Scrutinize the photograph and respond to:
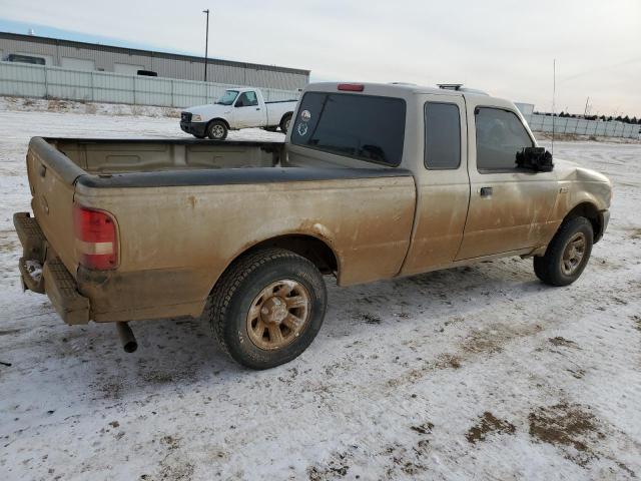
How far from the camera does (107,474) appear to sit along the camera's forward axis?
8.07 ft

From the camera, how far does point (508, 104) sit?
4.58 meters

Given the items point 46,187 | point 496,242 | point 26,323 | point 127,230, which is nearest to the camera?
point 127,230

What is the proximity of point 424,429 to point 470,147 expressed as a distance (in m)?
2.32

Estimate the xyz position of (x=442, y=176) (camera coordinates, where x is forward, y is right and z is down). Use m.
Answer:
(3.97, 0.95, -0.50)

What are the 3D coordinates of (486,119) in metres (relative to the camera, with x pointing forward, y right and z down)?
(4.38, 1.43, -1.04)

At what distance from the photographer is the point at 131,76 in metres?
28.9

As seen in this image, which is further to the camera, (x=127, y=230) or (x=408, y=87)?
(x=408, y=87)

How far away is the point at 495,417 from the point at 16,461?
8.71ft

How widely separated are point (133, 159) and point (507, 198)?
338cm

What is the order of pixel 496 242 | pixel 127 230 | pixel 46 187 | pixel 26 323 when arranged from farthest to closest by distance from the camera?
1. pixel 496 242
2. pixel 26 323
3. pixel 46 187
4. pixel 127 230

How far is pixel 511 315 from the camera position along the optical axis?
15.5ft

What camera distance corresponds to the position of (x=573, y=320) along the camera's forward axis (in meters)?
4.67

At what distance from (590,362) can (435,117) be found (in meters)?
2.24

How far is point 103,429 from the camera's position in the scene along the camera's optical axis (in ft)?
9.10

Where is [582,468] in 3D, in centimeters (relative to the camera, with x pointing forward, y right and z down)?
(277, 143, 124)

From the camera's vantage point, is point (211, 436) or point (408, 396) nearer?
point (211, 436)

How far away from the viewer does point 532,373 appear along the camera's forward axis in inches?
146

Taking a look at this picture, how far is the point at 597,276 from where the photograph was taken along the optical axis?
599 cm

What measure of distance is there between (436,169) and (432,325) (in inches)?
53.2

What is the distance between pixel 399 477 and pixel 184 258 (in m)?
1.64

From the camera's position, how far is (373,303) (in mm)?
4758

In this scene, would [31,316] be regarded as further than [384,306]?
No
